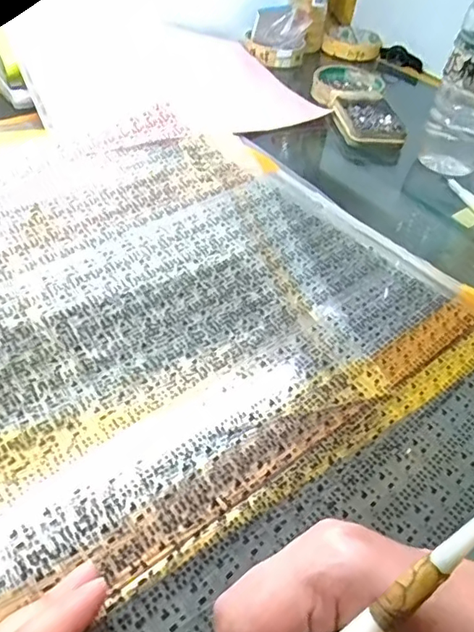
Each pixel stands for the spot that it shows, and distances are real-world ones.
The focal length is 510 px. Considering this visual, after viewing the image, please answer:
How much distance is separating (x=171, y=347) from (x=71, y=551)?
0.120 meters

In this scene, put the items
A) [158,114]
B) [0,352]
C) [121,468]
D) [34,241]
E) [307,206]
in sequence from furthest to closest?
[158,114] → [307,206] → [34,241] → [0,352] → [121,468]

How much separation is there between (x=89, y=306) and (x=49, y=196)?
0.134 m

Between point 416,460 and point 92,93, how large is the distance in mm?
438

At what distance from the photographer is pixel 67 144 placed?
0.453m

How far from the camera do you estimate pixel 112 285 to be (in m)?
0.335

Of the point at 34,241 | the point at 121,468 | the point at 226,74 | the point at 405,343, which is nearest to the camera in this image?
the point at 121,468

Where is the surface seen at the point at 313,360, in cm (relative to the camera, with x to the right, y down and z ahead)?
(4.5, 2.6, 29.9)

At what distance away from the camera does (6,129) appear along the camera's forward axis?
47.3 cm

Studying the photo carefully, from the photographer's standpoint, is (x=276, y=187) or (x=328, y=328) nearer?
(x=328, y=328)

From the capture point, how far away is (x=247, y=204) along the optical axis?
41.8cm

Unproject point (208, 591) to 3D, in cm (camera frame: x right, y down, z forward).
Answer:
(-1.2, 11.5, 21.2)

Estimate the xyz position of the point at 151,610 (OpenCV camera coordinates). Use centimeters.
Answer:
(-3.5, 11.9, 20.5)

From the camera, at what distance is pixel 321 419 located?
0.274 metres

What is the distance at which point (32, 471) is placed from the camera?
236 mm

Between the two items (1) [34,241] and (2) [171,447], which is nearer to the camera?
(2) [171,447]

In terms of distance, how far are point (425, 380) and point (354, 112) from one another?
1.305 feet

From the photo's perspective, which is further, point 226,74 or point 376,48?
point 376,48

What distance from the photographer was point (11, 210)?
1.265 ft

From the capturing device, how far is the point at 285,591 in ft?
0.539

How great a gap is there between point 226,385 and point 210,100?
1.235 feet

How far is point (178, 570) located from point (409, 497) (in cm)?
11.8

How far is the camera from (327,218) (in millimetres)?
417
